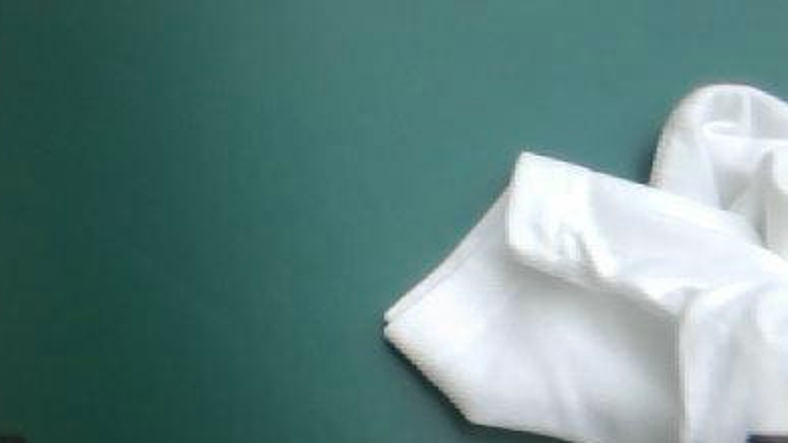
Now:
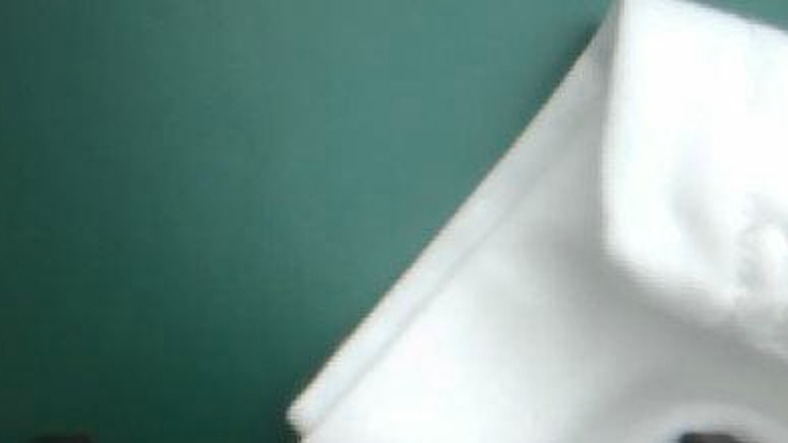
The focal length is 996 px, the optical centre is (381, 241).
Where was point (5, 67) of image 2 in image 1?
[270, 170]
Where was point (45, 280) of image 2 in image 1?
[286, 251]
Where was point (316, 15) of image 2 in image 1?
[394, 147]
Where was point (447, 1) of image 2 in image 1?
[450, 141]
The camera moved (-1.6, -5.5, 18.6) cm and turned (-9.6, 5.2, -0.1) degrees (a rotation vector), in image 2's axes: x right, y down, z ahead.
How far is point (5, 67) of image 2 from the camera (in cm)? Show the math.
Same point in image 1: (270, 170)
Lens distortion: small
Corrected for the turn = (270, 170) rotated by (9.6, -5.2, 0.1) degrees = (173, -4)
Shift in x = 173 - 5 = 168 px
Pixels from centre = 173 - 381 = -208 px
Depth = (focal length × move right - pixels from centre × move ahead) / shift = (996 × (-1.6) - (-208) × 18.6) / 168 = (-1593.6 - (-3868.8)) / 168 = 2275.2 / 168 = 13.5 cm
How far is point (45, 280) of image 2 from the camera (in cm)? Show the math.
Same point in image 1: (286, 251)
Lens distortion: small
Corrected for the turn = (286, 251) rotated by (9.6, -5.2, 0.1) degrees = (192, 81)
Shift in y = 81 - 280 = -199 px
Pixels from centre = 81 - 241 = -160 px
Depth = (focal length × move down - pixels from centre × move ahead) / shift = (996 × (-5.5) - (-160) × 18.6) / (-199) = (-5478 - (-2976)) / (-199) = -2502 / (-199) = 12.6 cm
